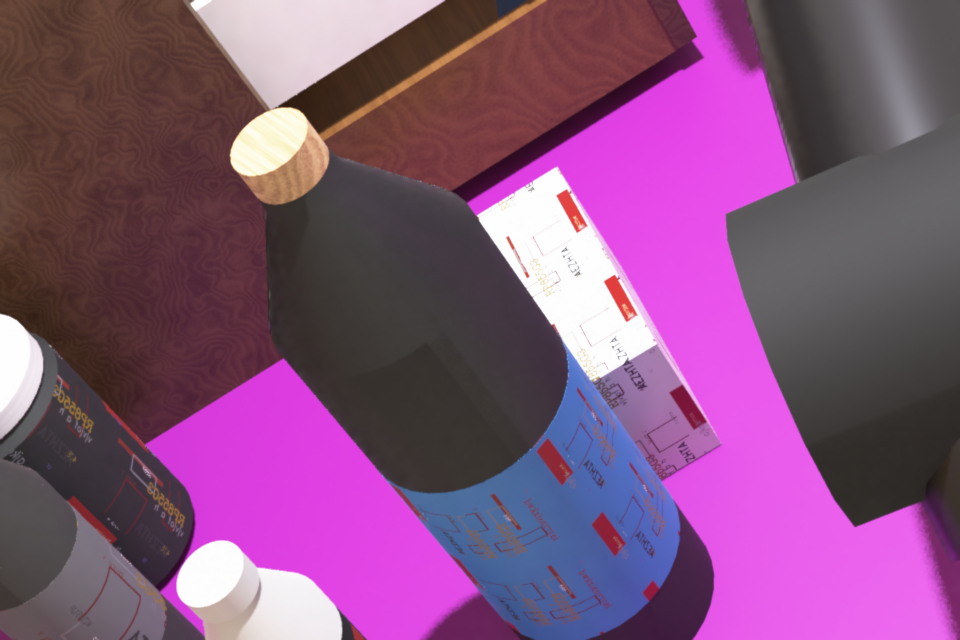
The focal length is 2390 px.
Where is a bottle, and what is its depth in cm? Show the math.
Location: (466, 396)
Opposite edges: (365, 455), (551, 325)
Size in pixels = sqrt((551 - 365)^2 + (455 - 325)^2) = 227 px
Physical size: about 8.5 cm
Depth = focal length * physical size / size in pixels = 2390 * 8.5 / 227 = 89.5 cm
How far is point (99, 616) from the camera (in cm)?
105.1
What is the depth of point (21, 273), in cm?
113.3
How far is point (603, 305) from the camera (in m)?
1.03
